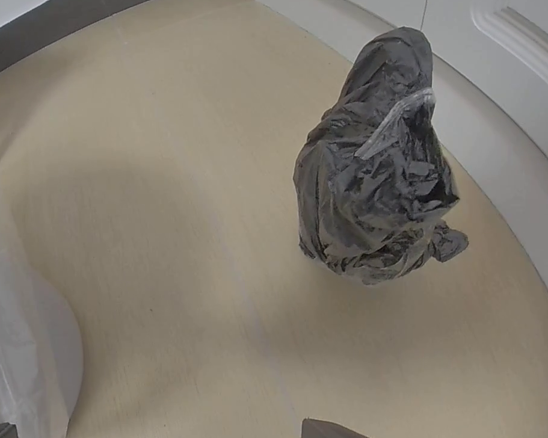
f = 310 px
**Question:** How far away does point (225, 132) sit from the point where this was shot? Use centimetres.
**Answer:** approximately 35.0 cm

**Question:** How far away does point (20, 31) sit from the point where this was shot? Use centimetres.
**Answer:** approximately 49.8 cm

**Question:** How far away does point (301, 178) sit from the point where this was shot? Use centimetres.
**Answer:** approximately 17.7 cm

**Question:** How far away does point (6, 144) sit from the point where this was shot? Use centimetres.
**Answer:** approximately 35.9 cm

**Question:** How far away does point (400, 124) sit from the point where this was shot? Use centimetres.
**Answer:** approximately 13.4 cm

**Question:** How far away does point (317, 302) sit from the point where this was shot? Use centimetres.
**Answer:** approximately 24.4 cm

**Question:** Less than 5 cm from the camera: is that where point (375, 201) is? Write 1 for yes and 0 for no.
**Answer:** 0

